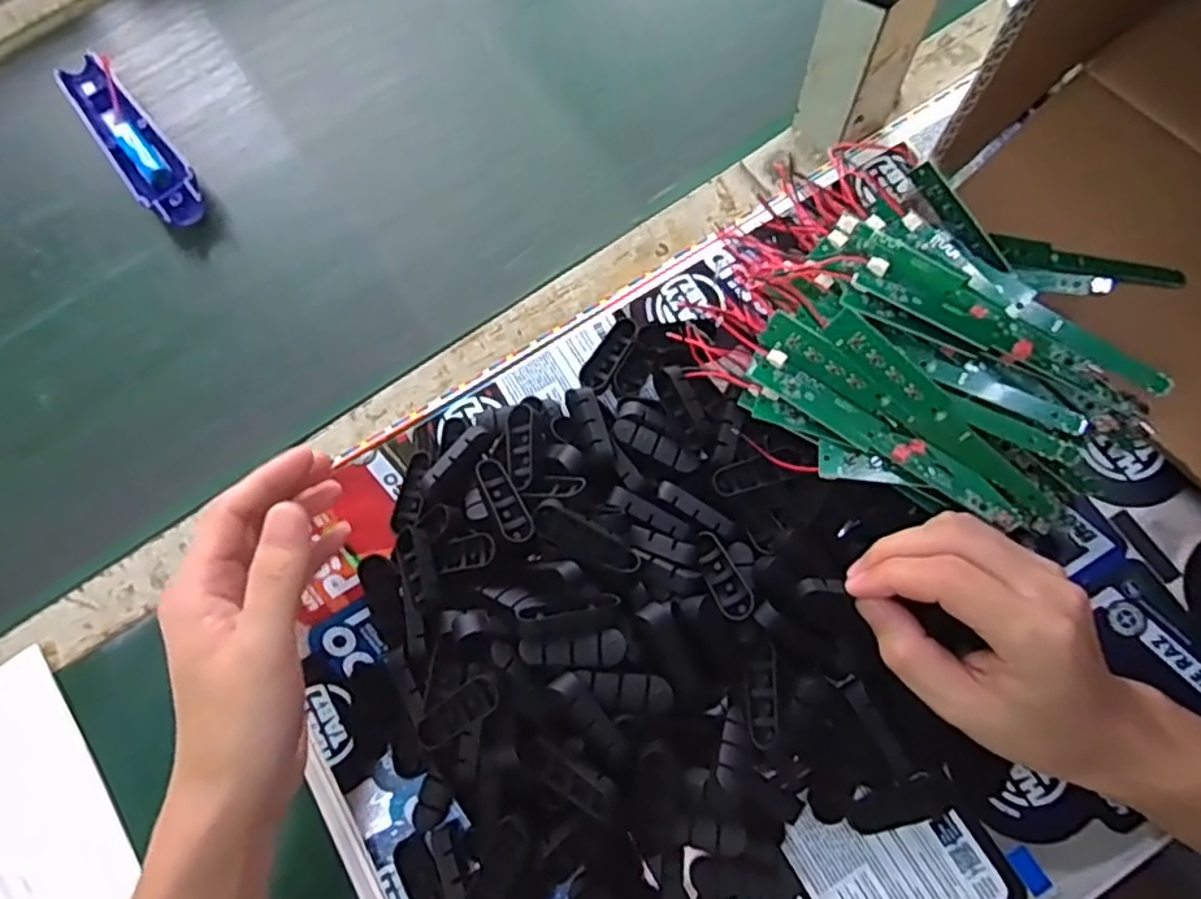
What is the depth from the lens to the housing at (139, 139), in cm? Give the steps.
Edge pixels: (76, 71), (195, 225)
Physical size across the line of sight ≈ 13.2 cm
Apparent size = √((195 - 76)² + (225 - 71)²) = 195 px
Focal length ≈ 730 px
Depth = focal length · physical size / apparent size = 730 · 13.2 / 195 = 49.4 cm
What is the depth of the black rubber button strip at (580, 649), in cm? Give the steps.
Edge pixels: (521, 658), (628, 644)
Physical size across the line of sight ≈ 4.9 cm
Apparent size = √((628 - 521)² + (658 - 644)²) = 108 px
Depth = focal length · physical size / apparent size = 730 · 4.9 / 108 = 33.1 cm
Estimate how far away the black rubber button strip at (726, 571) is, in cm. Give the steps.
Edge pixels: (698, 534), (750, 616)
Physical size across the line of sight ≈ 4.8 cm
Apparent size = √((750 - 698)² + (616 - 534)²) = 97 px
Depth = focal length · physical size / apparent size = 730 · 4.8 / 97 = 36.1 cm
